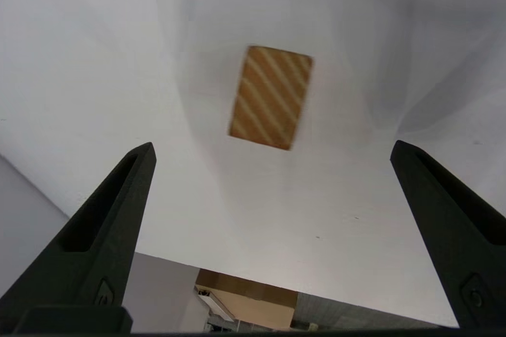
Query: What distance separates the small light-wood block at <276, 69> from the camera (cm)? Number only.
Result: 11.5
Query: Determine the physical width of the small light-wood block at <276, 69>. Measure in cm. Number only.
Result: 2.5
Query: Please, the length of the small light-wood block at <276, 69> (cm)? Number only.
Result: 3.5
